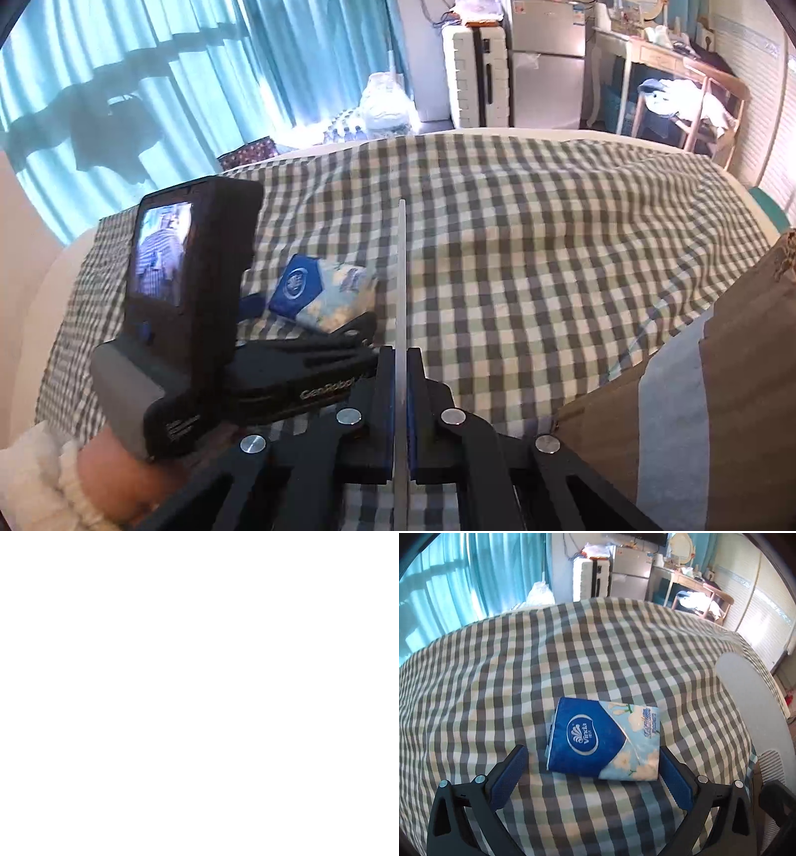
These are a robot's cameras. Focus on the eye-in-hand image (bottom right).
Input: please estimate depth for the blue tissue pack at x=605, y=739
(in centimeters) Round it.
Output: 9 cm
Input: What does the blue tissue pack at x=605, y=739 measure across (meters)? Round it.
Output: 0.05 m
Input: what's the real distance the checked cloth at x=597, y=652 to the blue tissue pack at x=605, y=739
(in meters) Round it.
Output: 0.09 m
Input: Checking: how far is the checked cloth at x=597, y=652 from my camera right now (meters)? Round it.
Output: 0.15 m
